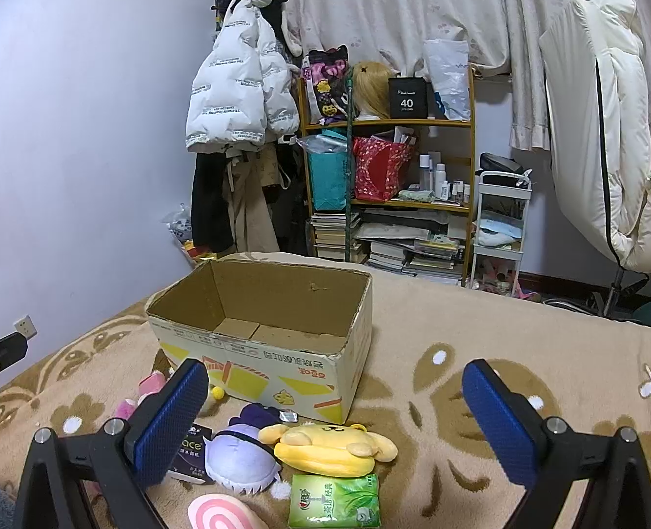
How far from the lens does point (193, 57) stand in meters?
1.200

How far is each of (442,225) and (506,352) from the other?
2.900 ft

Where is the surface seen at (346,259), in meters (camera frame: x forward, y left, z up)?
(1.159, -0.080, 0.018)

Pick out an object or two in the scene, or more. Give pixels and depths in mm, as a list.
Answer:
- yellow dog plush (330,446): 211 mm
- cluttered shelf (386,185): 1132 mm
- black packet (191,451): 236 mm
- white cart (503,229): 978 mm
- green tissue pack (335,501): 190 mm
- purple plush (244,456): 223 mm

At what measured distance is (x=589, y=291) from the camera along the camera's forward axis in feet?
3.404

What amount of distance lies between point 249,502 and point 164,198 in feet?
4.518

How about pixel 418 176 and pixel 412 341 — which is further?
pixel 418 176

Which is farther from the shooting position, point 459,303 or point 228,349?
point 459,303

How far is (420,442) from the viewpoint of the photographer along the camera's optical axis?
25.8 cm

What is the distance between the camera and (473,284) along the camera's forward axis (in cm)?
112.4

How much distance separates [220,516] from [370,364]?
0.865ft

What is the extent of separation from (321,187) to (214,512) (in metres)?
1.160

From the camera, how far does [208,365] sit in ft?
1.031

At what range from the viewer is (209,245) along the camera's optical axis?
1288mm

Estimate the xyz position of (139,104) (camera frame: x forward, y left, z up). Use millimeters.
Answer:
(1049, 856, 740)

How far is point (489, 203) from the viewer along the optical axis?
3.576 ft

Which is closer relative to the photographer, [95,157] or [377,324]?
[377,324]

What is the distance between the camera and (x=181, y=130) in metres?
1.264
